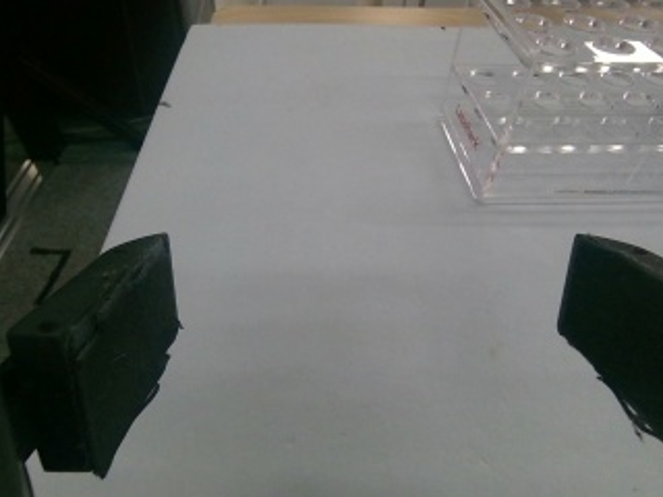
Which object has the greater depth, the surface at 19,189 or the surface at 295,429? The surface at 19,189.
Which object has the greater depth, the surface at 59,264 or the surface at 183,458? The surface at 59,264.
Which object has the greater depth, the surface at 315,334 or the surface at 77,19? The surface at 77,19.
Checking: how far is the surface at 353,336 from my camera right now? Roughly 0.165m.
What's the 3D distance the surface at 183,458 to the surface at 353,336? Roughly 0.069m.
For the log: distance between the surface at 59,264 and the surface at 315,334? Roughly 1.119m.
